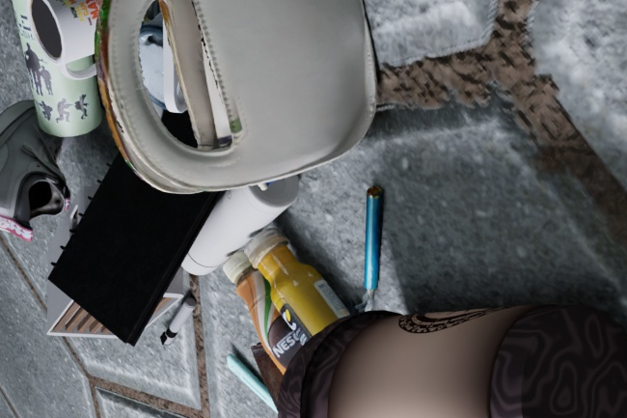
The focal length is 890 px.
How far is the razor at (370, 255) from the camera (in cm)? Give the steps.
Edges: (378, 186), (366, 311)
Actual size across the line of sight ≈ 10.8 cm
Size in the image = √((378 - 366)² + (311 - 186)²) = 126 px
Distance = focal length · actual size / size in the image = 890 · 10.8 / 126 = 76.3 cm
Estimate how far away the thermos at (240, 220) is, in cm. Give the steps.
Edges: (185, 270), (297, 176)
Actual size across the line of sight ≈ 14.6 cm
Size in the image = √((297 - 185)² + (270 - 176)²) = 146 px
Distance = focal length · actual size / size in the image = 890 · 14.6 / 146 = 89.0 cm
